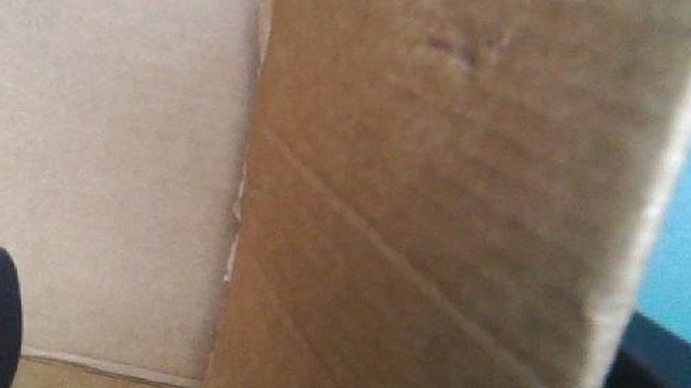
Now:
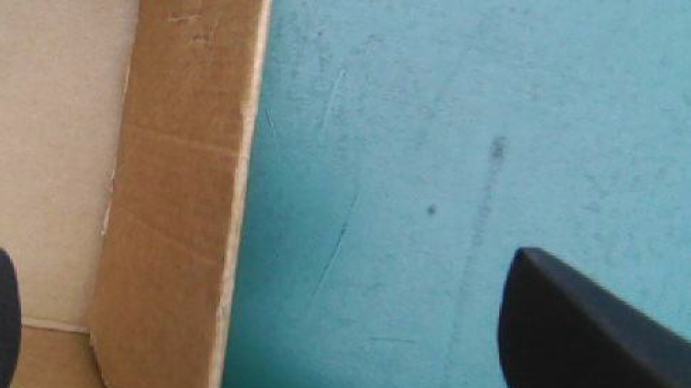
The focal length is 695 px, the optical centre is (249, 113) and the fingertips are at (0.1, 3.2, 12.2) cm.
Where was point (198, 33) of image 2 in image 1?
[445, 36]
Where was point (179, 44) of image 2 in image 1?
[390, 40]
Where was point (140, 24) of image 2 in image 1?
out of view
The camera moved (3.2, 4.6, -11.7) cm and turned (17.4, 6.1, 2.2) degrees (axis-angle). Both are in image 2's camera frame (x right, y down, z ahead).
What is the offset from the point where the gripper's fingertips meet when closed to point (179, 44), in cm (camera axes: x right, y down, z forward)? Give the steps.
Match in image 1: (390, 40)
Lens distortion: small
With the camera's turn undone = (390, 40) rotated by (-17.4, -6.1, -2.2) degrees = (316, 249)
Parallax in y = 249 − 44 = 205 px
Pixels from centre = 249 − 113 = 136 px
Depth = (focal length × move down − pixels from centre × move ahead) ÷ parallax = (695 × 4.6 − 136 × (-11.7)) ÷ 205 = (3197 − (-1591.2)) ÷ 205 = 4788.2 ÷ 205 = 23.4 cm
Right of the camera = (x − centre x) × depth ÷ focal length = (179 − 249) × 23.4 ÷ 695 = -2.4 cm
Down from the camera = (y − centre y) × depth ÷ focal length = (44 − 113) × 23.4 ÷ 695 = -2.3 cm
Offset = (right, down, depth) − fingertips = (-2.4, -2.3, 23.4) − (0.1, 3.2, 12.2) = (-2.5, -5.5, 11.2) cm
Would the fingertips close on that exact spot? no
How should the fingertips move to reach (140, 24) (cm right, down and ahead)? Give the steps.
Match in image 1: out of view, so can't triangulate
Depth by eye ≈ 27.0 cm
Right of the camera = (x − centre x) × depth ÷ focal length = (140 − 249) × 27.0 ÷ 695 = -4.2 cm
Down from the camera = (y − centre y) × depth ÷ focal length = (24 − 113) × 27.0 ÷ 695 = -3.5 cm
Offset = (right, down, depth) − fingertips = (-4.2, -3.5, 27.0) − (0.1, 3.2, 12.2) = (-4.3, -6.7, 14.8) cm
Would the fingertips close on that exact spot? no
